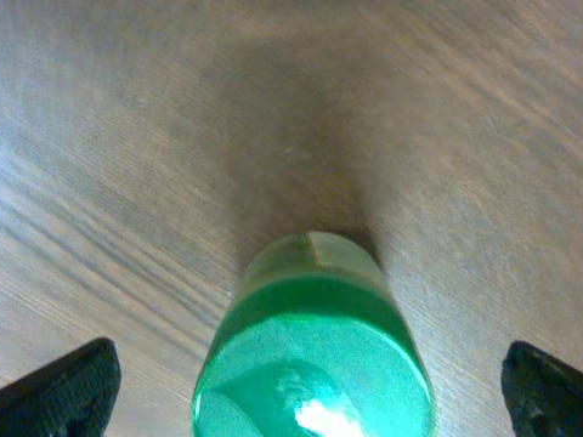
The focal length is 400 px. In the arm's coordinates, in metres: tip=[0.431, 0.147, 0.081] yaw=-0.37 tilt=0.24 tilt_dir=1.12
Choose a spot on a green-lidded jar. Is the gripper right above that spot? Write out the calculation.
Green-lidded jar: pixel (313, 372)
Going straight down, the gripper lands at: (307, 347)
Gap right in the picture ≈ 0.002 m
Gap up in the picture ≈ -0.006 m
Picture right, in the arm's axes = (cos(yaw), sin(yaw)) = (cos(-0.37), sin(-0.37)) = (0.932, -0.362)
Picture up, in the arm's axes = (-sin(yaw), cos(yaw)) = (0.362, 0.932)
Move = gap right × picture right + gap up × picture up = 0.002 × (0.932, -0.362) + (-0.006) × (0.362, 0.932) = (0.000, -0.006) m
Goal = tip + move = (0.431, 0.147) + (0.000, -0.006) = (0.431, 0.141) m
Length of the move = √(0.000² + (-0.006)²) = 0.006 m
Lined up (within 0.02 m)? 0.006 < 0.02, so yes
